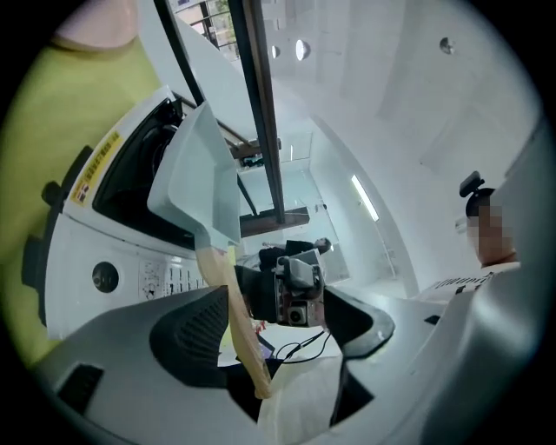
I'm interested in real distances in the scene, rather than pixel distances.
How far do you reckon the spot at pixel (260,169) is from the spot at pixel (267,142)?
Around 384.7 cm, point to point.
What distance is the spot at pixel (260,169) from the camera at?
About 405.3 cm from the camera.
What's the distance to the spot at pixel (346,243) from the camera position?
Somewhere near 302.8 cm.
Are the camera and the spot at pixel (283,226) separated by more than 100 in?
no
